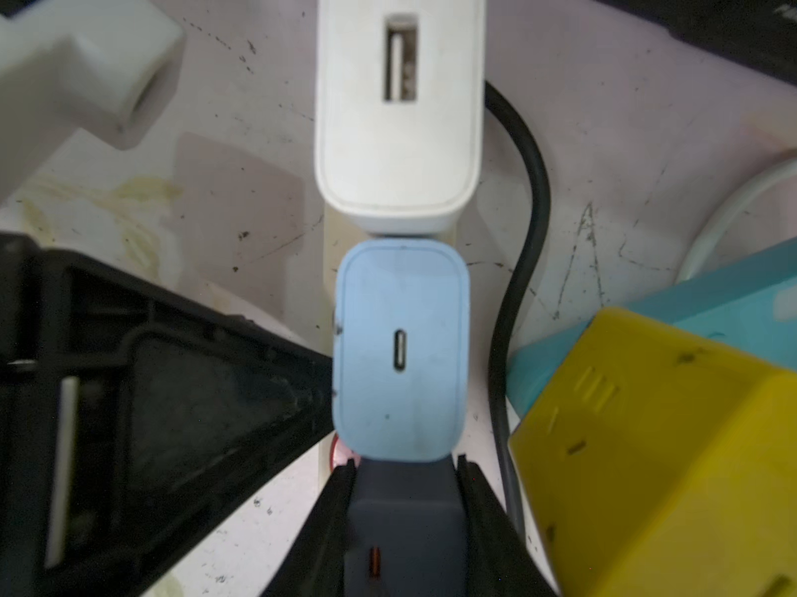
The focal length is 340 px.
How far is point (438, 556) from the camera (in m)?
0.068
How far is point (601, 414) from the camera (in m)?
0.083
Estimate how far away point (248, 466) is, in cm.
8.1
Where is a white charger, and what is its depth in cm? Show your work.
Pixel: (400, 54)
Endpoints: (316, 114), (482, 118)
Apparent span = sqrt((482 - 316)^2 + (118 - 114)^2) = 166 px
True span: about 3.0 cm
Depth = focal length * true span / apparent span = 340 * 3.0 / 166 = 6.1 cm
